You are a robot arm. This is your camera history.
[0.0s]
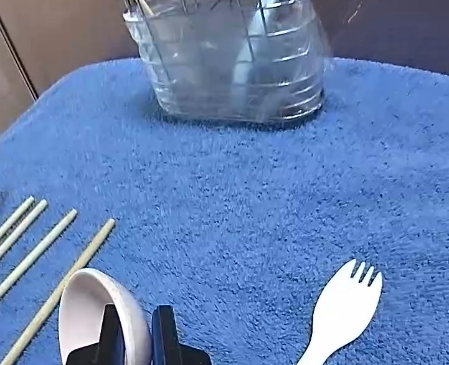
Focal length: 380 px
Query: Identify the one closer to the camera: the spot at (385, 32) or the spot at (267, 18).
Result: The spot at (267, 18).
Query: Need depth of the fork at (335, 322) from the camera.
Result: 165 mm.
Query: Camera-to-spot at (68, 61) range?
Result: 505 mm.
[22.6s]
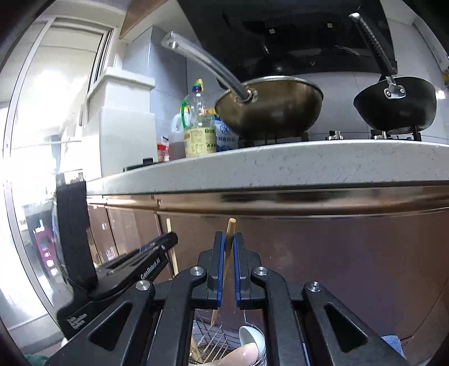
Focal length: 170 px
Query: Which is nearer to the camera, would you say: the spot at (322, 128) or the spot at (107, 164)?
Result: The spot at (107, 164).
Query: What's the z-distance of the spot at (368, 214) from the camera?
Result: 147 mm.
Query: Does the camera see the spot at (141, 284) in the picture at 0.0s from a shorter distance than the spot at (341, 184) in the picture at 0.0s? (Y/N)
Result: Y.
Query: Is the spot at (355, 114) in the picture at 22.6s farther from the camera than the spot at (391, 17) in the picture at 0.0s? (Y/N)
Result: Y.
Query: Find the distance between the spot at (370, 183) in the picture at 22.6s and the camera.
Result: 137 mm.
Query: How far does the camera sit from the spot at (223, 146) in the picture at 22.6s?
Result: 570 mm.
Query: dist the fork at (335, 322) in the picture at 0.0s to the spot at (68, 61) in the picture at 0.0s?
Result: 498 mm.
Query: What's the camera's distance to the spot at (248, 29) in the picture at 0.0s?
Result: 238 mm.
